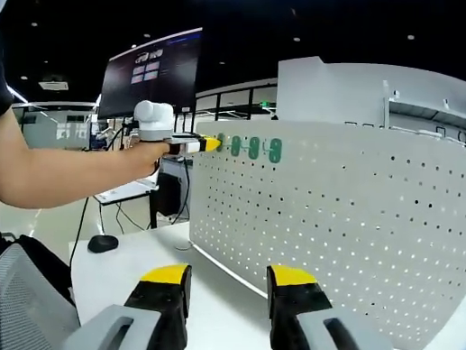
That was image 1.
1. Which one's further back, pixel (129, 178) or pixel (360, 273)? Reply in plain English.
The more distant is pixel (129, 178).
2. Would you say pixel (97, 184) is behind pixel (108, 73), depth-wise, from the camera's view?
No.
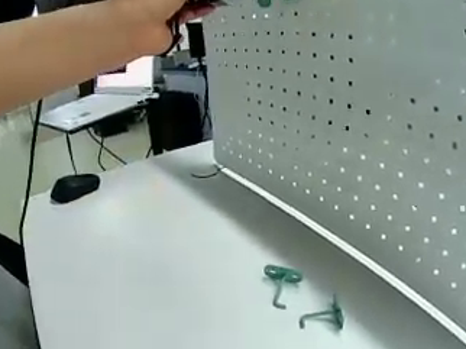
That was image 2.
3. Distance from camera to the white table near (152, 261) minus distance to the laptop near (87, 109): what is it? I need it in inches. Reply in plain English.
That's about -15.5 in.
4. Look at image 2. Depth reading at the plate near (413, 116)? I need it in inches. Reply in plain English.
The camera is 10.3 in from the plate near (413, 116).
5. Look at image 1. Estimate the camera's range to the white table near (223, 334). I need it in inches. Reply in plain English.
It's about 9.9 in away.
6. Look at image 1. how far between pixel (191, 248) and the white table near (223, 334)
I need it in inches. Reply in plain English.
Straight line: 12.5 in.
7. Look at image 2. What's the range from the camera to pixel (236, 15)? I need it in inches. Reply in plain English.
16.6 in or so.
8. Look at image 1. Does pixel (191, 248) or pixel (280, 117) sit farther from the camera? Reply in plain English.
Pixel (280, 117) is the more distant one.
